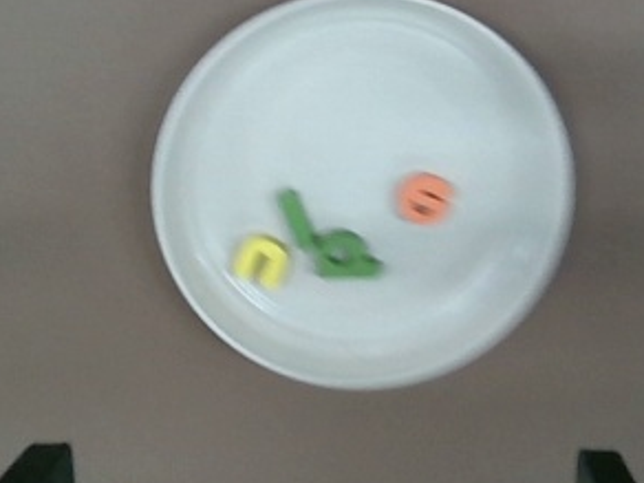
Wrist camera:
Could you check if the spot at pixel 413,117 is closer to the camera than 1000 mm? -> yes
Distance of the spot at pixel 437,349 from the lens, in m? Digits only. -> 0.44
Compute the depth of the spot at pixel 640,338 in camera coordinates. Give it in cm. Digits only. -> 46
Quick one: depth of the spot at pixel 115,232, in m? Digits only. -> 0.44
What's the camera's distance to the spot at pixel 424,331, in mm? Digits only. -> 447
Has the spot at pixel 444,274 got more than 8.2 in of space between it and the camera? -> yes
